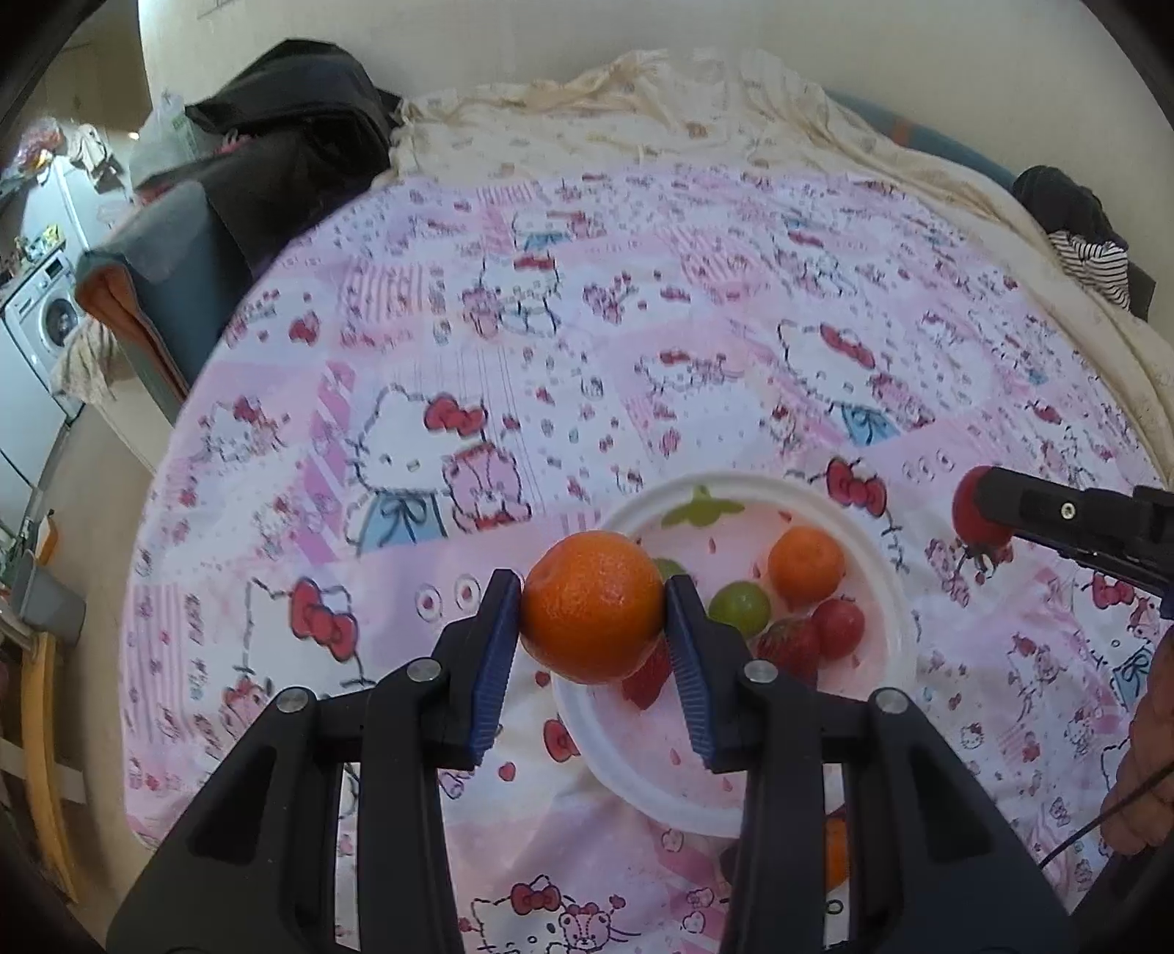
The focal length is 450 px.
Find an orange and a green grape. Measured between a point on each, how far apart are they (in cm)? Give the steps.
Orange: pixel (592, 605), depth ≈ 10.3 cm
Green grape: pixel (739, 603), depth ≈ 20.8 cm
Offset in the image plane ≈ 8.1 cm
Depth offset = 20.8 − 10.3 = 10.5 cm
Total distance = √(offset in the image plane² + depth offset²) = √(8.1² + 10.5²) = 13.3 cm
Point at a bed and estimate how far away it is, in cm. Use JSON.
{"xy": [660, 351], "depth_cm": 33.8}
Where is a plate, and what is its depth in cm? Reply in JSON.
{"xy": [891, 587], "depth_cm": 21.1}
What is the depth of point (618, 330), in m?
0.35
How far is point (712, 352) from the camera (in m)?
0.34
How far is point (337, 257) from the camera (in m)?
0.35
